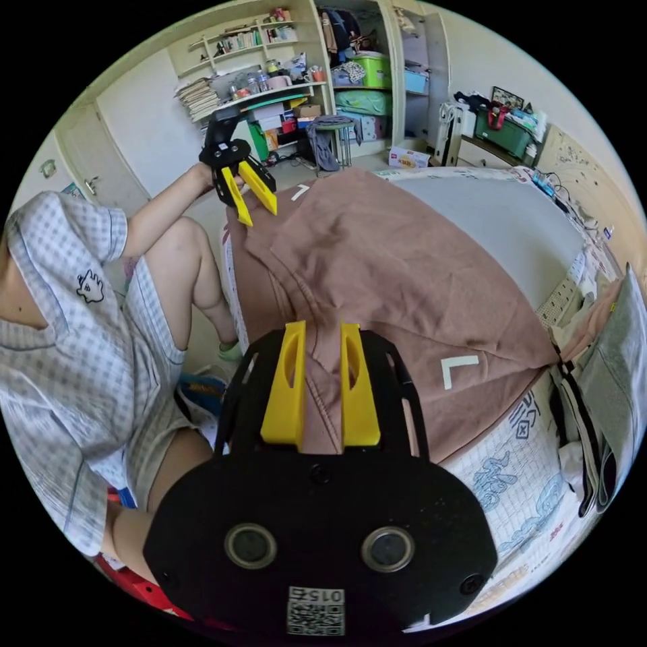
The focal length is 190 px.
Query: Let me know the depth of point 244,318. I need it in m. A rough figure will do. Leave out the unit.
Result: 0.27
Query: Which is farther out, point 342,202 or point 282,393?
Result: point 342,202
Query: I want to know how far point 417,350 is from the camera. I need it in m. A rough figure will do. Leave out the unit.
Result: 0.21
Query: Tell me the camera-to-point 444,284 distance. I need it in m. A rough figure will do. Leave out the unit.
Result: 0.23
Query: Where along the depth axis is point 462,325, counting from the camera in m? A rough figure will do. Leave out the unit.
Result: 0.21
